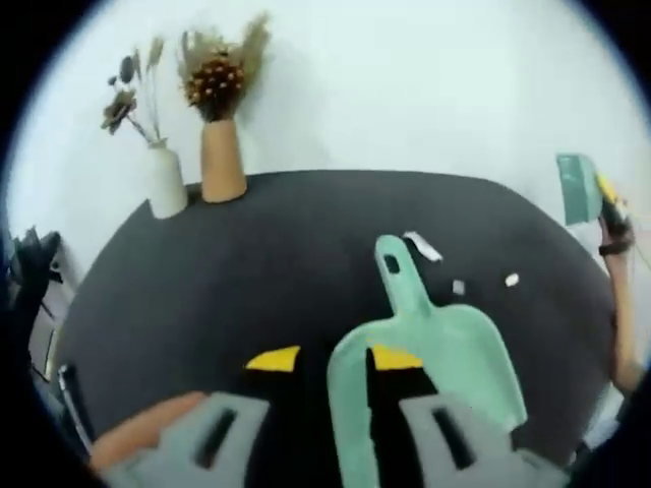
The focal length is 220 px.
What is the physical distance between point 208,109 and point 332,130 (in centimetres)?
28.1

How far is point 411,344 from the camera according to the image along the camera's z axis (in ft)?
0.429

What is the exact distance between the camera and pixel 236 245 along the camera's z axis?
234mm

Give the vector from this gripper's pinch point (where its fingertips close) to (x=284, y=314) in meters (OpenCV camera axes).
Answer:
(-0.039, 0.005, 0.041)

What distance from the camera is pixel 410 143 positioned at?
1.626 ft

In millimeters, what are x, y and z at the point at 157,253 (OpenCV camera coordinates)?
(-234, 9, 208)

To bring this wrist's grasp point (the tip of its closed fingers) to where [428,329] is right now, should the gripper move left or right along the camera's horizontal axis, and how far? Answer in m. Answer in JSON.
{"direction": "right", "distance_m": 0.072}

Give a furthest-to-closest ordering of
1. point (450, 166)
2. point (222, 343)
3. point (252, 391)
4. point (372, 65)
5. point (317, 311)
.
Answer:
point (450, 166) → point (372, 65) → point (317, 311) → point (222, 343) → point (252, 391)

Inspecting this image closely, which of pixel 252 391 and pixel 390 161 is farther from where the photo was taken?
pixel 390 161

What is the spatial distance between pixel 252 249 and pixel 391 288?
15.6cm

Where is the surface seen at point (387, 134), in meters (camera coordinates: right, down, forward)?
(0.129, -0.279, 0.469)

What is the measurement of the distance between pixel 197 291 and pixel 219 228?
0.377ft

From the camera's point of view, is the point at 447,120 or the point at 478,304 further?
the point at 447,120

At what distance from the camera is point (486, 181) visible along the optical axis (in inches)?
23.97

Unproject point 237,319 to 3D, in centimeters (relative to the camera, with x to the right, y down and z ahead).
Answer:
(-8.1, 6.0, 15.5)

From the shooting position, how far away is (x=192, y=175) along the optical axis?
40.5 cm

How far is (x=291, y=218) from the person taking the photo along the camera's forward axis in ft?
0.956

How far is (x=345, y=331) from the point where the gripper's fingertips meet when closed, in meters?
0.036

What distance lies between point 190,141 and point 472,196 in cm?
68.0

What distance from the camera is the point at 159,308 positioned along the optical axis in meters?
0.147

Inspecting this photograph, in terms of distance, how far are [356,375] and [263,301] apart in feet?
0.335

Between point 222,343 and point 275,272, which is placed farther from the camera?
point 275,272

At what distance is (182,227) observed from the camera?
260 millimetres

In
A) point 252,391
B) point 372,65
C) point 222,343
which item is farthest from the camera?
point 372,65

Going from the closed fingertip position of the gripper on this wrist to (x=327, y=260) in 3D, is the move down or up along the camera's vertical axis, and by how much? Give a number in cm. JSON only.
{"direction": "up", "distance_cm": 3.6}

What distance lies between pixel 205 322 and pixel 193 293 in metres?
0.040

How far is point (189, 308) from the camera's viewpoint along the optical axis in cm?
15.5
